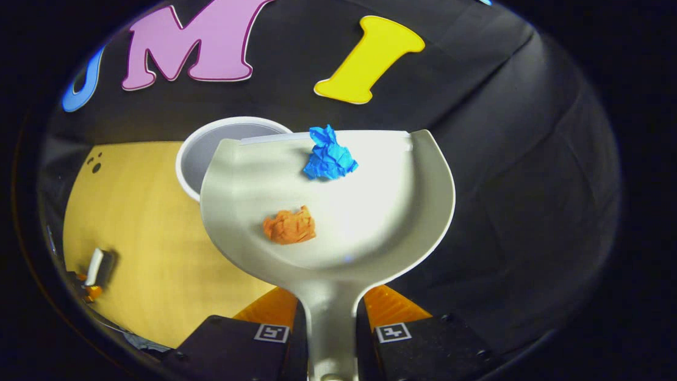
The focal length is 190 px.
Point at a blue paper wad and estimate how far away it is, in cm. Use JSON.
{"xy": [328, 156], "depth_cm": 16.8}
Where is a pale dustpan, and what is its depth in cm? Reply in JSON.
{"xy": [366, 211], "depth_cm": 17.1}
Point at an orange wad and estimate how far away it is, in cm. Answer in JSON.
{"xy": [289, 226], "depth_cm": 15.6}
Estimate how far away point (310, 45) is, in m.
0.29
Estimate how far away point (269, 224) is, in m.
0.16
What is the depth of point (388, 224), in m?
0.17
